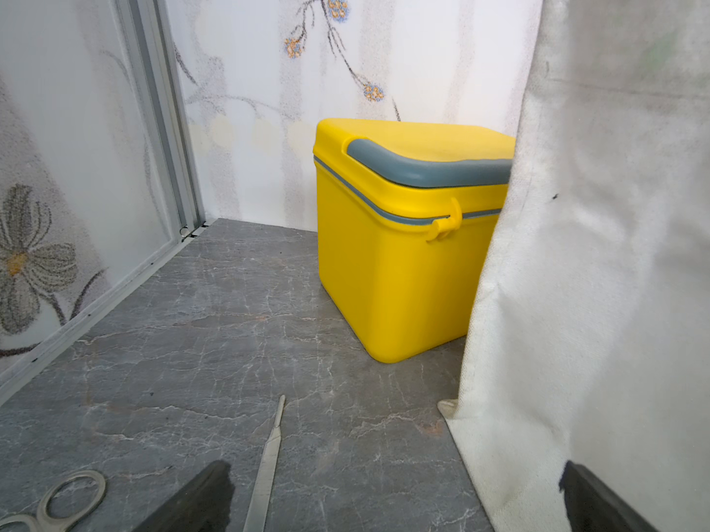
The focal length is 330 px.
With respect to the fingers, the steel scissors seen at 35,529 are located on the left.
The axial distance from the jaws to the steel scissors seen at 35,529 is 2.9 centimeters.
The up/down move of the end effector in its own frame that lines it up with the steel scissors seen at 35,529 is 7.8 centimeters down.
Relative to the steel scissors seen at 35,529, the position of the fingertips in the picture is higher.
